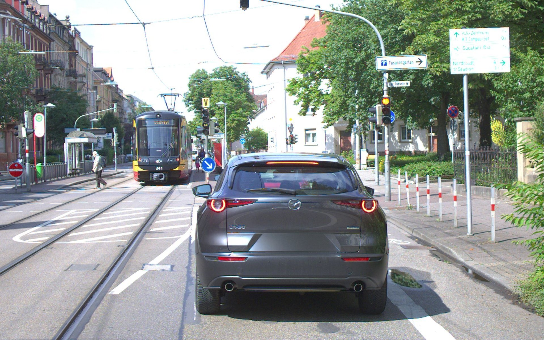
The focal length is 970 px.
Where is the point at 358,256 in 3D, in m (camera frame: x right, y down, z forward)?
(0.77, 0.78, 8.45)

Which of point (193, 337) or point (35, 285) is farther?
point (35, 285)

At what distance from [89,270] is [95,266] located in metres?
0.55

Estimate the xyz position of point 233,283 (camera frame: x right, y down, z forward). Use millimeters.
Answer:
(-315, 1003, 8407)

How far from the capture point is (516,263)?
13536mm

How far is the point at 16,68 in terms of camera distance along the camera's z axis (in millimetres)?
71065

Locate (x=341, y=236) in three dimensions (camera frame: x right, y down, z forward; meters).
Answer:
(0.62, 0.61, 8.51)

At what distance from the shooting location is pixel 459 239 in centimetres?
1656

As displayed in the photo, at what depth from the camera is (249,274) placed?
8.44m

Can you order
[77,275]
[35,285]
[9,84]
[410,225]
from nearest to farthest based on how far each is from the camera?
[35,285], [77,275], [410,225], [9,84]

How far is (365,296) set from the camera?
9.09m

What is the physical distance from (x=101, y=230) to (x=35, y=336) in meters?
11.1

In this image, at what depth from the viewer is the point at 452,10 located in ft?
129

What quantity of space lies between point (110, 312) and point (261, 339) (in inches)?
70.8

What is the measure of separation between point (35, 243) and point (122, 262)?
12.1 feet

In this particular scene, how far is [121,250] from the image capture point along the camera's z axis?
593 inches

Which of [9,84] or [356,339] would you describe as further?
[9,84]

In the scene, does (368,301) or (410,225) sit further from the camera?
(410,225)

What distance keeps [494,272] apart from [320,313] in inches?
188

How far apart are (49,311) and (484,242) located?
8315 mm

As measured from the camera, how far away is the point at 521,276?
1223cm

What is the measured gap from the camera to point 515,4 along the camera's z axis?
33.4 meters

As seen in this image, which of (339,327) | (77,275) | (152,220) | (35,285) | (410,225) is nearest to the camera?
(339,327)
